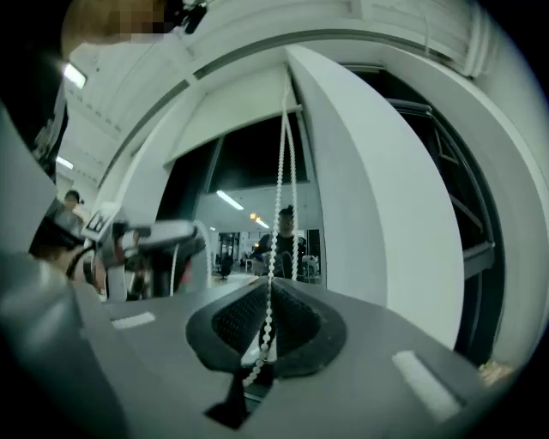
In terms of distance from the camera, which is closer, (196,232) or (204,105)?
(196,232)

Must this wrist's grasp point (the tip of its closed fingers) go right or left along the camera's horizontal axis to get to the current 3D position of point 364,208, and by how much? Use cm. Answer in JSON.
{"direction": "right", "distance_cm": 9.9}

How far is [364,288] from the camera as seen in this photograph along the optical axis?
0.110 meters

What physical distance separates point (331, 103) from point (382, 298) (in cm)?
24.3

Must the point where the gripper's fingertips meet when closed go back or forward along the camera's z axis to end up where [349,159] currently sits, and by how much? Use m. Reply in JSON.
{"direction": "forward", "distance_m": 0.032}

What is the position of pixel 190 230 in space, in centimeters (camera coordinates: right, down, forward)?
(-11.7, 1.9, 16.5)

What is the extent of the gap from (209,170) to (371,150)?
110.5 centimetres

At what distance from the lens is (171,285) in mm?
153

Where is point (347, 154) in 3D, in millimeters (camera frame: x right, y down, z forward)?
(94, -78, 140)

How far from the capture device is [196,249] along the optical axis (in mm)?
186

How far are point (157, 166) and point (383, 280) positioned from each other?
89.5cm

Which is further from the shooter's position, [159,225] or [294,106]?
[294,106]

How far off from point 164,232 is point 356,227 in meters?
0.255

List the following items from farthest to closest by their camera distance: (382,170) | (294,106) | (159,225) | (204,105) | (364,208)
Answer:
(204,105) → (294,106) → (159,225) → (364,208) → (382,170)

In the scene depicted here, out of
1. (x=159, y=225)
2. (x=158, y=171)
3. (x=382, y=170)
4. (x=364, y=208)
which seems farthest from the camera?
(x=158, y=171)

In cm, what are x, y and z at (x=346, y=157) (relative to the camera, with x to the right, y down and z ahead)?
(9.6, -7.9, 14.8)

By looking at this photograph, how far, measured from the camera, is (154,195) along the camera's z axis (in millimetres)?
515

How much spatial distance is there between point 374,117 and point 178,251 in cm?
31.6

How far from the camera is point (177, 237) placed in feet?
0.504

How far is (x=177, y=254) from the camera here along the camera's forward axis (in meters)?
0.168

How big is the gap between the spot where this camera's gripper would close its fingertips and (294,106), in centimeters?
54.9

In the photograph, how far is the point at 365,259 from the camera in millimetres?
113

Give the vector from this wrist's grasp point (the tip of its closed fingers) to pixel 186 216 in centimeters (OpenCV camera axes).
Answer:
(-59.2, -5.6, 68.9)

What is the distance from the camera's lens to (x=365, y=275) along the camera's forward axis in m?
0.110

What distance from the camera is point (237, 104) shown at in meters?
0.522

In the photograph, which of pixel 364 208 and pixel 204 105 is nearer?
pixel 364 208

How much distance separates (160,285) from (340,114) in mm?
346
